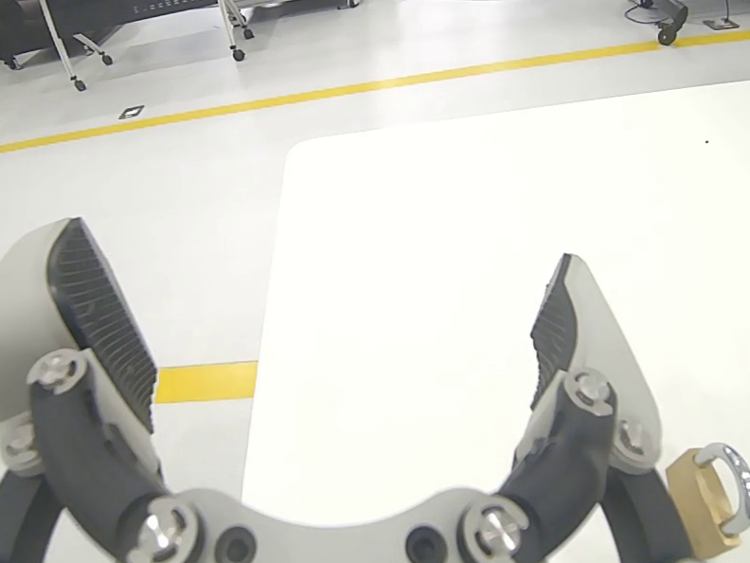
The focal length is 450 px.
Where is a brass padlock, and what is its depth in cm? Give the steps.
Pixel: (715, 526)
Opposite edges: (697, 449), (736, 546)
Span in the image = √((736 − 697)² + (546 − 449)²) = 105 px
True span ≈ 4.4 cm
Depth = focal length × true span ÷ span in the image = 450 × 4.4 ÷ 105 = 18.9 cm
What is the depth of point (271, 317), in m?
0.36
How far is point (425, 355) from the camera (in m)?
0.32
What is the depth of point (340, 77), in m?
2.27
